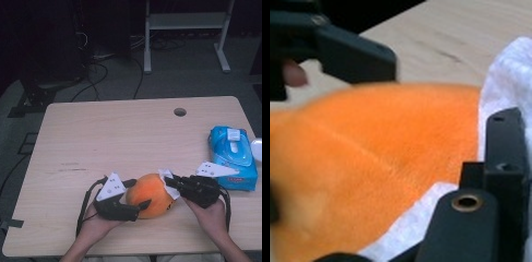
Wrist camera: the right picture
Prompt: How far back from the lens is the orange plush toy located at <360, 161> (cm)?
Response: 12.2 centimetres

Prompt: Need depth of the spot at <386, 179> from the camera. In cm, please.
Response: 11.4 centimetres

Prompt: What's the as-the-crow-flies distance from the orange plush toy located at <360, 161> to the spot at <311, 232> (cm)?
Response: 2.4 centimetres

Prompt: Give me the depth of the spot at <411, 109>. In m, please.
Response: 0.135 metres

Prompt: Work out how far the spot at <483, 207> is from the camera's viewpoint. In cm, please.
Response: 6.7 centimetres

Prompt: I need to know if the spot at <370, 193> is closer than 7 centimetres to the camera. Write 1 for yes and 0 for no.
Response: 0

